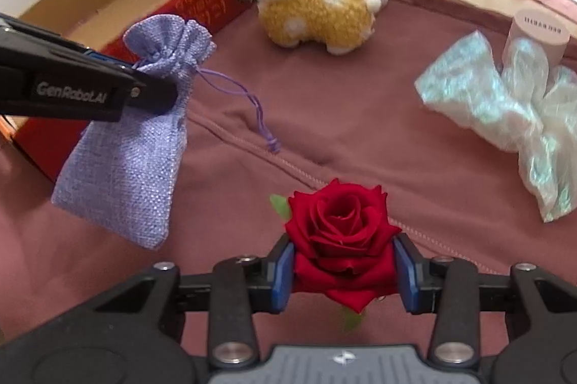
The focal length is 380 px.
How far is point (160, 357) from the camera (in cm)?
5.1
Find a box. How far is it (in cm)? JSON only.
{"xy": [203, 0], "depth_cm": 31.9}
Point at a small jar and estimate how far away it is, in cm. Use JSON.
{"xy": [537, 34], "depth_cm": 28.2}
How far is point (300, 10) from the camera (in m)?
0.307
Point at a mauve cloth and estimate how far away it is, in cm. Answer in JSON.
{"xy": [346, 116], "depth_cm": 28.6}
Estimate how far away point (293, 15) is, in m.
0.309
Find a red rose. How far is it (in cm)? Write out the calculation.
Location: (341, 232)
Opposite edges: (336, 179), (354, 313)
Size in pixels = sqrt((354 - 336)^2 + (313 - 179)^2) = 135 px
Real size ≈ 5.2 cm
Depth = focal length * real size / size in pixels = 380 * 5.2 / 135 = 14.6 cm
